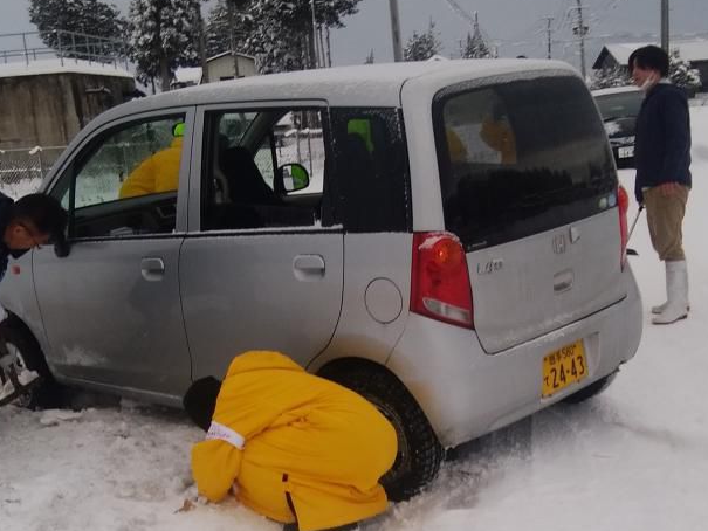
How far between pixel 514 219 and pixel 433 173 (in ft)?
1.39

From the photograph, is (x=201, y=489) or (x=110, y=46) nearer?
(x=201, y=489)

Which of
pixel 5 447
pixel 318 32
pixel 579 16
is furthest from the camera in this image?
pixel 579 16

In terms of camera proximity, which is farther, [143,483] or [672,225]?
[672,225]

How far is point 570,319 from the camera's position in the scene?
363cm

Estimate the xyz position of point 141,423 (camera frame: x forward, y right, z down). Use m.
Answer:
(4.49, -1.18, 0.88)

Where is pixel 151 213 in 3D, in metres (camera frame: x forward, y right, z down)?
(4.45, -1.11, -0.29)

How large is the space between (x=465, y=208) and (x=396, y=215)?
0.27 metres

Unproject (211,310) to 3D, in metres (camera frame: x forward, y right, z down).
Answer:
(3.89, -0.68, 0.22)

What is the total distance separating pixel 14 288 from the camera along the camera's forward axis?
4.83 metres

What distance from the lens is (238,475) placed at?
3.35m

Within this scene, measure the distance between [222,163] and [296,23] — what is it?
1791 inches

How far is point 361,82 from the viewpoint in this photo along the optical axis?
345cm

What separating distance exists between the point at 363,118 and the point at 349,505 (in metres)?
1.56

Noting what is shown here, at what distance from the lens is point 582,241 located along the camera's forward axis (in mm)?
3696

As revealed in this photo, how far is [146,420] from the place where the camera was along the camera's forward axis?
15.0 ft

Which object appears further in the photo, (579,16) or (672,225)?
(579,16)

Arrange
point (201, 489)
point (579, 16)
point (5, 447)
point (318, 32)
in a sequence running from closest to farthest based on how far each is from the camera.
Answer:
point (201, 489)
point (5, 447)
point (318, 32)
point (579, 16)

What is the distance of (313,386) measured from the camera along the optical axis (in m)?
3.27

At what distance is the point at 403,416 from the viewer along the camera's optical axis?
337cm

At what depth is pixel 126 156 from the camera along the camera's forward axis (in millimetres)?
5319

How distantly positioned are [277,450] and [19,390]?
6.89 feet

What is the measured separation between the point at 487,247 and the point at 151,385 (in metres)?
2.02
